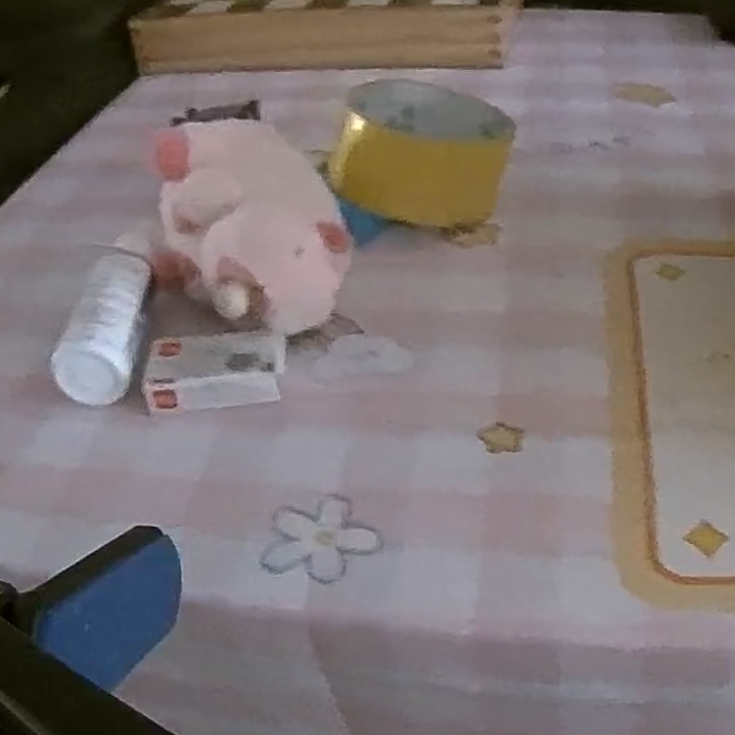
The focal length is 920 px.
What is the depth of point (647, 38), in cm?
67.5
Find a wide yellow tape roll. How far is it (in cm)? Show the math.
Position in the image: (418, 153)
Opposite edges: (342, 133), (502, 177)
Span in the image = sqrt((502 - 342)^2 + (177 - 133)^2) = 166 px
True span: about 8.0 cm
Distance from the camera = focal length * true span / span in the image = 920 * 8.0 / 166 = 44.3 cm
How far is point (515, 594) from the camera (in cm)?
27.9
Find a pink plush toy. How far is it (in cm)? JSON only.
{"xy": [255, 237], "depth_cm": 35.8}
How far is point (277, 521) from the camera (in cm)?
30.7
